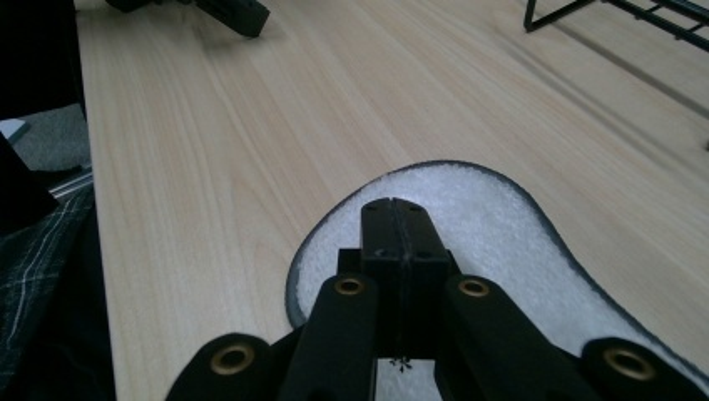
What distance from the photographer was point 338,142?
18.4 cm

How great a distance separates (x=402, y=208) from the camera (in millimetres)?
105

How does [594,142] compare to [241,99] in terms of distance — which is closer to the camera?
[594,142]

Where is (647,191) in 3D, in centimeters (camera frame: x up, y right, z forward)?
(0.4, 11.8, 14.5)

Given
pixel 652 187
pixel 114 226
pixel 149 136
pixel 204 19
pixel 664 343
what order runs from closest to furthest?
pixel 664 343 → pixel 652 187 → pixel 114 226 → pixel 149 136 → pixel 204 19

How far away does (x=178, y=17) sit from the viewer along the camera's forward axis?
0.28 m

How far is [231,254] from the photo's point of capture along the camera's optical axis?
0.16m

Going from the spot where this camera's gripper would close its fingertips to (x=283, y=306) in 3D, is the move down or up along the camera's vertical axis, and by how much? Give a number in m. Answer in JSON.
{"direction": "down", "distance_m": 0.034}

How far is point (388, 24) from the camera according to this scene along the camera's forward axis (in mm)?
228

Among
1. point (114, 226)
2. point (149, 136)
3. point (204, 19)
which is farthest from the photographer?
point (204, 19)

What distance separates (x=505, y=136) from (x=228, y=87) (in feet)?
0.53

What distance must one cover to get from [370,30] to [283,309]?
0.584 ft

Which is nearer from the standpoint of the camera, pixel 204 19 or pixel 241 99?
pixel 241 99

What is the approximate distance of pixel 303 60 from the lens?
223 mm

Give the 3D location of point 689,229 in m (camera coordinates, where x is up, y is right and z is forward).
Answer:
(-0.011, 0.125, 0.135)

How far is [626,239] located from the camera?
13.7cm

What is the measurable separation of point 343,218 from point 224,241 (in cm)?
5.9

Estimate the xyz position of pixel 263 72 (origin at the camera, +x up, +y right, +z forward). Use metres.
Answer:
(0.079, -0.056, 0.224)

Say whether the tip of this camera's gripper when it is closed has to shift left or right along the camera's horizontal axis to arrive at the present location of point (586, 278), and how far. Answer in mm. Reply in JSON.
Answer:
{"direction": "right", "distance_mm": 59}

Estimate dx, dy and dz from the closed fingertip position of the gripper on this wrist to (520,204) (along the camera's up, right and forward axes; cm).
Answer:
(0.5, 4.9, 1.2)

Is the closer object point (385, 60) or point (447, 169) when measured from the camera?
point (447, 169)

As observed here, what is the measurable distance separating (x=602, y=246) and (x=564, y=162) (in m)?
0.04

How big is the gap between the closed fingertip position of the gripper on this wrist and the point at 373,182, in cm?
4.7

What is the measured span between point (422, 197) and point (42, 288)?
0.764 ft

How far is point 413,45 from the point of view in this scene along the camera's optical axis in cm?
21.4

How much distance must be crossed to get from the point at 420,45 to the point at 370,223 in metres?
0.16

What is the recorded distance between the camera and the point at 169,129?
210mm
